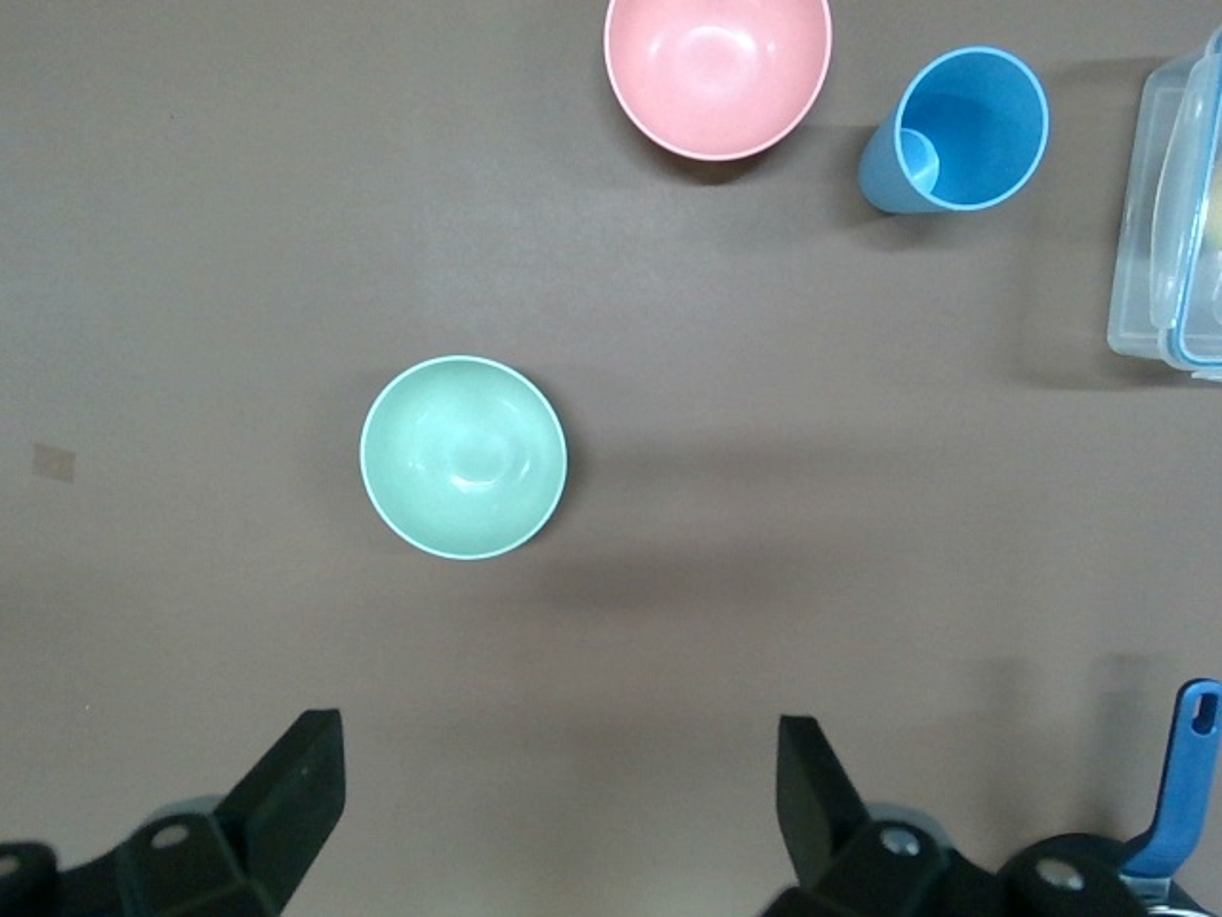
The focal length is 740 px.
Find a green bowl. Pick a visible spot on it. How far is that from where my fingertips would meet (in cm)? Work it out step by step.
Where the fingertips would meet: at (567, 730), depth ~ 16.4 cm
Green bowl: at (464, 457), depth ~ 53.0 cm
Forward = object depth - fingertip depth = 53.0 - 16.4 = 36.6 cm
Right of the fingertips ~ -9.7 cm
Down from the fingertips ~ -6.3 cm
Distance = sqrt(forward**2 + right**2 + down**2) = sqrt(36.6**2 + (-9.7)**2 + (-6.3)**2) = 38.4 cm
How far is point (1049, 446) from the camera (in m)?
0.531
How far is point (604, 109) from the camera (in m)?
0.492
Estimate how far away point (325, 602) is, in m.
0.554
